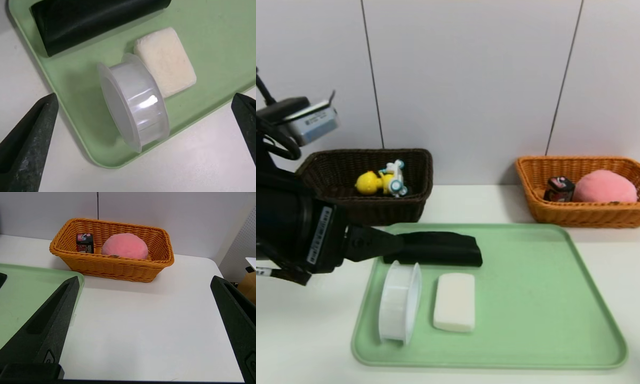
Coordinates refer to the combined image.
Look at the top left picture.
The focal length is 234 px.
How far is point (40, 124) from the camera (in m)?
0.096
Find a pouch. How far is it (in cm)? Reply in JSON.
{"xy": [97, 12], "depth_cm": 28.0}
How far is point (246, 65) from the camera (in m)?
0.350
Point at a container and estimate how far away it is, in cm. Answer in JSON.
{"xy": [133, 101], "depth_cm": 21.4}
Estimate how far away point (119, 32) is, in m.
0.318
